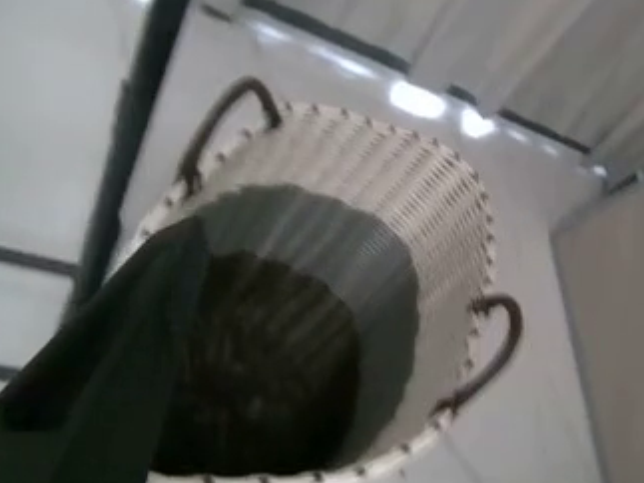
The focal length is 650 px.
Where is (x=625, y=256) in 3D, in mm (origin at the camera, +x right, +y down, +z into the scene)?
(659, 32, 1332)

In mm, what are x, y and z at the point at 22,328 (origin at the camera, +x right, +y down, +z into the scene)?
(-393, 116, 905)

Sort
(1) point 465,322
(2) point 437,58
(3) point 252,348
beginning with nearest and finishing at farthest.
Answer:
1. (1) point 465,322
2. (3) point 252,348
3. (2) point 437,58

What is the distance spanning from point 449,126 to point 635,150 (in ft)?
1.842

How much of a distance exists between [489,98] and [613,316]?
1.958ft

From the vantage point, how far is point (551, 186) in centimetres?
158.8

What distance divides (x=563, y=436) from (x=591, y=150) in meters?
0.855

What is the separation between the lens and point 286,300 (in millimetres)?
980

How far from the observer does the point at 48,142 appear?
1058 millimetres

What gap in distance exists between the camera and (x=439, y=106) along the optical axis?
5.032 feet

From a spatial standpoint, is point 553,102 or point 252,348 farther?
point 553,102

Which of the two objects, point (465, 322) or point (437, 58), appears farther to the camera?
point (437, 58)

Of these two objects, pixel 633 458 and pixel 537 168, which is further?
pixel 537 168

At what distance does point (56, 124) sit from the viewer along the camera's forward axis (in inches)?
42.51

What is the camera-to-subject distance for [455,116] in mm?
1549

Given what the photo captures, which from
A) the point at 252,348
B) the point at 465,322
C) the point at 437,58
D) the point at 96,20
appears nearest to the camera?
the point at 465,322

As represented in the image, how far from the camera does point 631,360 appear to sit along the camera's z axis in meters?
1.225

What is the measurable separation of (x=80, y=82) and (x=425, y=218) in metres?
0.663

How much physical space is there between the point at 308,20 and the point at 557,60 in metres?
0.590

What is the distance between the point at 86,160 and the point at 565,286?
103.5 centimetres

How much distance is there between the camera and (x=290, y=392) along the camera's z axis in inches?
38.78

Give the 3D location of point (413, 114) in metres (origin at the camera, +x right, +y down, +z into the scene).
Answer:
(0.217, -0.295, 1.492)

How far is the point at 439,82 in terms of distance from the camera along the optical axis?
151.2 cm
